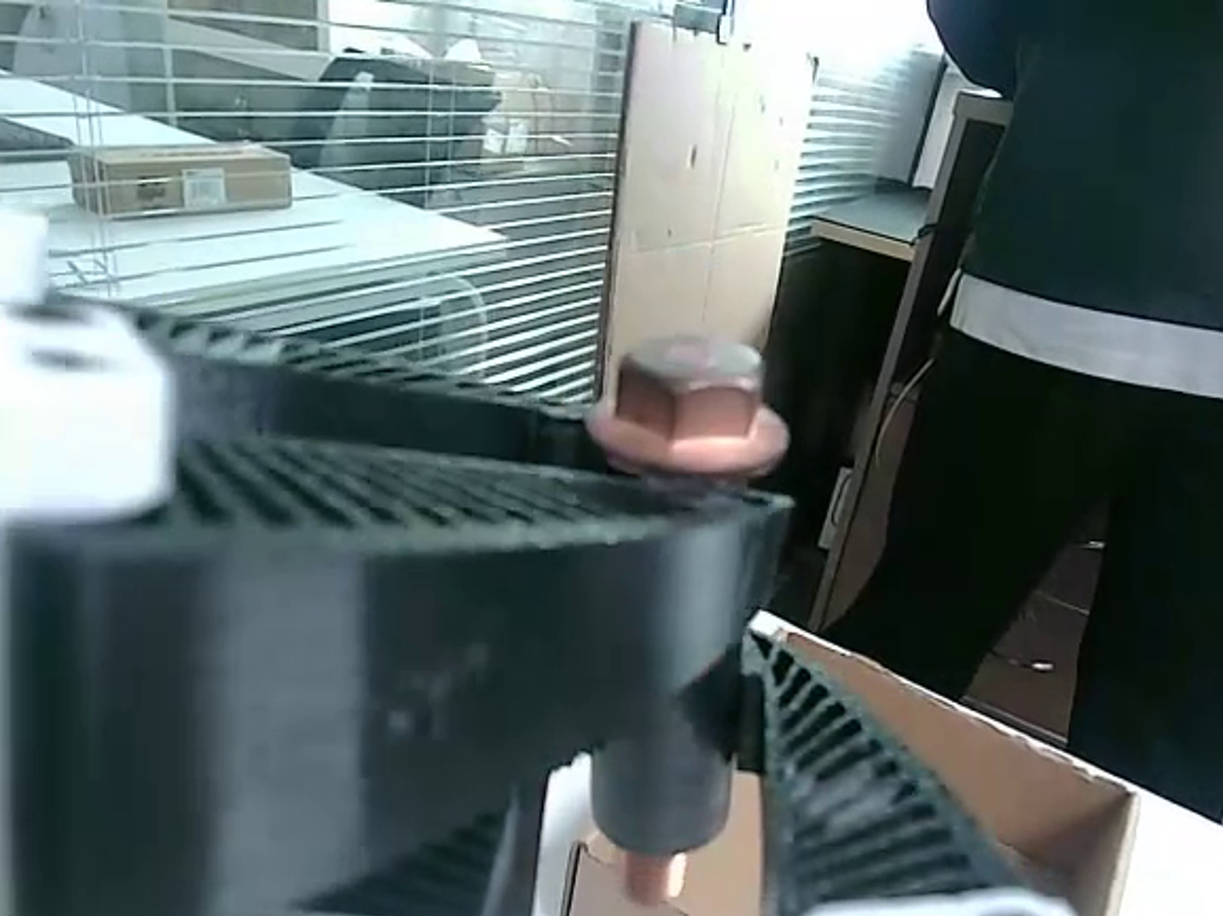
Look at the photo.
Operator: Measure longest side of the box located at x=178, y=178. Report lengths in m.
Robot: Around 0.159 meters.
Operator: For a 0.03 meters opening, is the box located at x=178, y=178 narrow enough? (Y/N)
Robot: N.
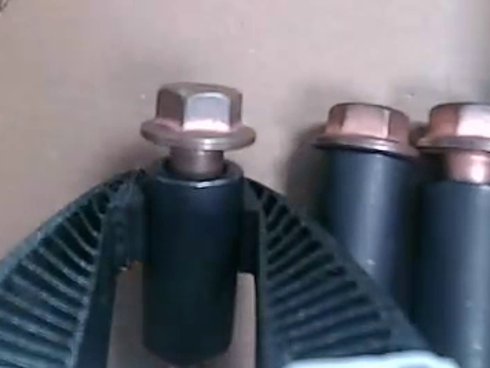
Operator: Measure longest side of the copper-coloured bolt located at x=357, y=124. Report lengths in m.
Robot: Around 0.016 meters.
